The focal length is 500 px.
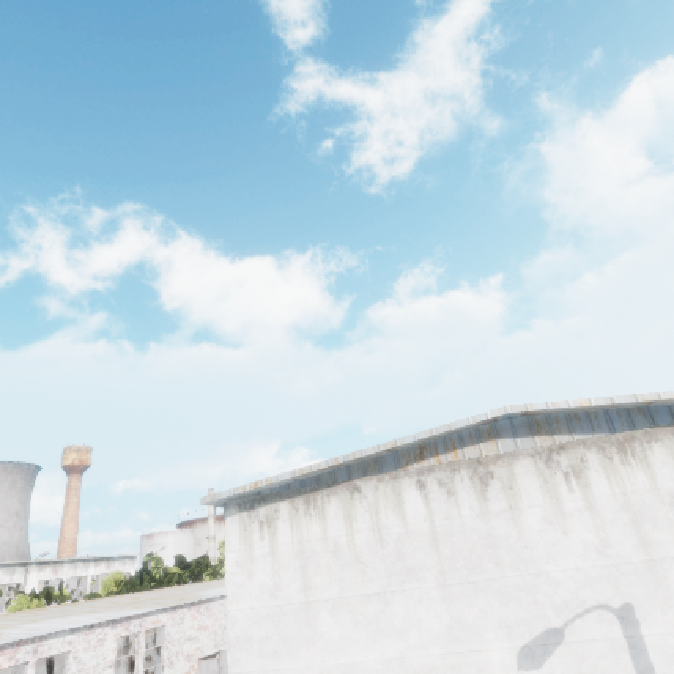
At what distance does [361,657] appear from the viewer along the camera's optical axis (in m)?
12.4

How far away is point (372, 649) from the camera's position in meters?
12.4

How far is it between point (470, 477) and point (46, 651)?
1743 cm

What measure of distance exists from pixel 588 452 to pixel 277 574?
842 cm

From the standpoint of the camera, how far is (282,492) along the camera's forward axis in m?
14.3

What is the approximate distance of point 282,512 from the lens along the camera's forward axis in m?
14.1

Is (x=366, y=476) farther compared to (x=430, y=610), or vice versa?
(x=366, y=476)

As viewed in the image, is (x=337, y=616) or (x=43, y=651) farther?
(x=43, y=651)

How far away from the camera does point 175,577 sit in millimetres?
55680

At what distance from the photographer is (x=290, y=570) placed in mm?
13541

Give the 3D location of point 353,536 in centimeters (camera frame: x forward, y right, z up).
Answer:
(1336, 43, -511)

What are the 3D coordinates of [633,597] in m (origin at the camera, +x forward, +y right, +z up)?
(11.23, 6.39, -5.59)

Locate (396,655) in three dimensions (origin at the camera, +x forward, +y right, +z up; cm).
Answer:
(1221, 138, -736)

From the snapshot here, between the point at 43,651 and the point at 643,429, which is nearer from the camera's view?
the point at 643,429

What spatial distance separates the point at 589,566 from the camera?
11642mm

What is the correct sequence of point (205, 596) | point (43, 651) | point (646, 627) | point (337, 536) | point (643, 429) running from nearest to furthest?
point (646, 627) < point (643, 429) < point (337, 536) < point (43, 651) < point (205, 596)

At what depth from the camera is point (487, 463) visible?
1297cm

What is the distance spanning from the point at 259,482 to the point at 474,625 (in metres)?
6.21

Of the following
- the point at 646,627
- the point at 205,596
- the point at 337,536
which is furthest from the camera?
the point at 205,596

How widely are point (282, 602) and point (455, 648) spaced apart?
4.33 m

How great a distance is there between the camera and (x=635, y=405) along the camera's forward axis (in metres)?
12.2

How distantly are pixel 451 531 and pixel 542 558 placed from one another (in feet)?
6.87

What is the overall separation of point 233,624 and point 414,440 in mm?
6655
